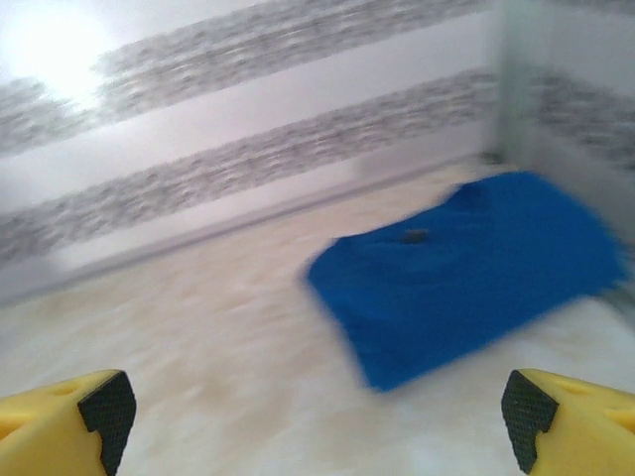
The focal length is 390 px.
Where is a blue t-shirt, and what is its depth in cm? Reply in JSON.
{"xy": [476, 268], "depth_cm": 33.4}
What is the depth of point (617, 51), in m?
0.342
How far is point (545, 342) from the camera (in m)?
0.305
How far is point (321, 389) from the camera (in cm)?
32.0
